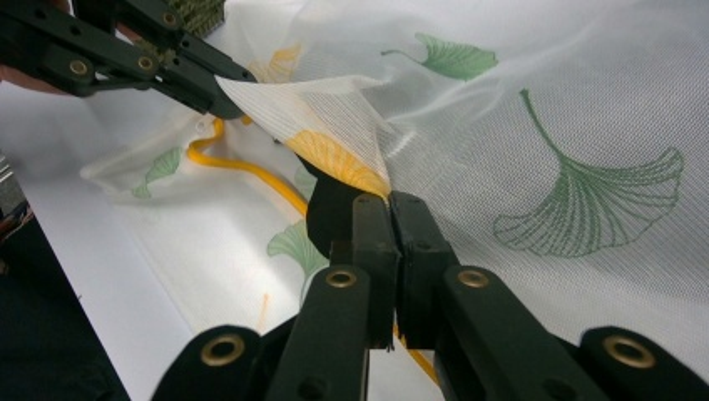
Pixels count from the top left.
### Depth reading at the spot at (691, 25) in cm?
21.1 centimeters

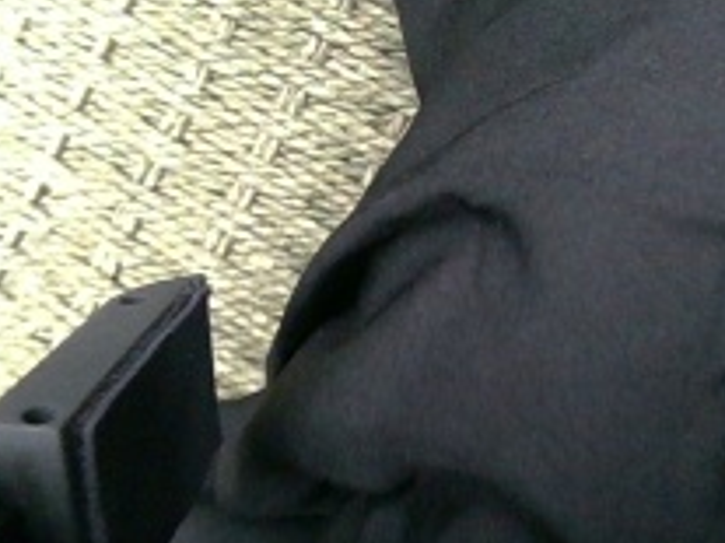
### Depth reading at the spot at (351, 190) in cm?
18.7 centimeters

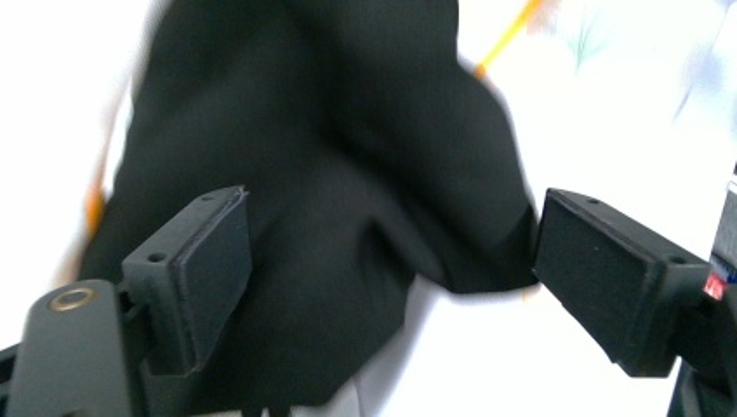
### Depth reading at the black fabric at (332, 174) in cm?
13.2 centimeters

